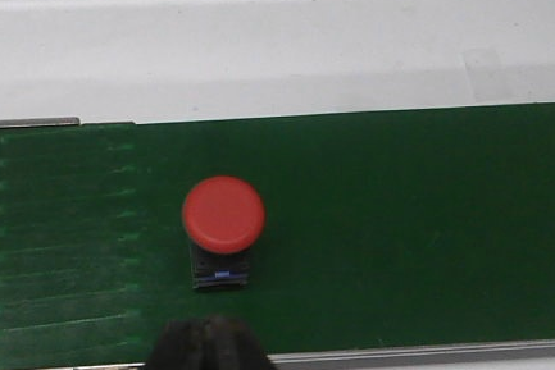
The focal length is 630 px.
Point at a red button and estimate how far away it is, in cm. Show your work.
Location: (222, 211)
Endpoints: (182, 215), (264, 215)
Span in the image = 264 − 182 = 82 px
Real span ≈ 3.9 cm
Depth = focal length × real span ÷ span in the image = 630 × 3.9 ÷ 82 = 30.0 cm
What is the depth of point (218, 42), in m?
0.491
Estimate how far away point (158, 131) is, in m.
0.385
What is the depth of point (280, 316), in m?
0.346
